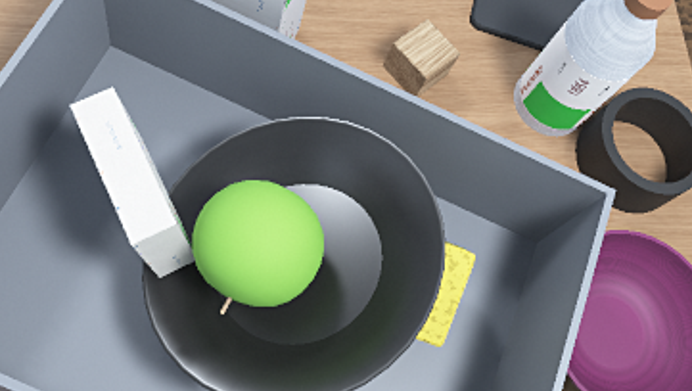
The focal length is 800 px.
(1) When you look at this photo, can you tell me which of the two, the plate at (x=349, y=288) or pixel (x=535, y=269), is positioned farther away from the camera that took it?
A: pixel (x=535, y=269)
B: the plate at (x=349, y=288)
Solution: A
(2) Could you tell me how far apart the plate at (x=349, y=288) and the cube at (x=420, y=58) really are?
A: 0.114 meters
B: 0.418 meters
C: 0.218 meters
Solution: C
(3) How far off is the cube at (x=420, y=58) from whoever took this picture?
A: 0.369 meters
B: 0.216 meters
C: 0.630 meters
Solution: C
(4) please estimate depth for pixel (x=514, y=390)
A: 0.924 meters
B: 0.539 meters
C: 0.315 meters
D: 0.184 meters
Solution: B
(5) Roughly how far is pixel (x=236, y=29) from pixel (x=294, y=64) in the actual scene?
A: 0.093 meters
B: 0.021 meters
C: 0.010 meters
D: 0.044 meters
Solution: D
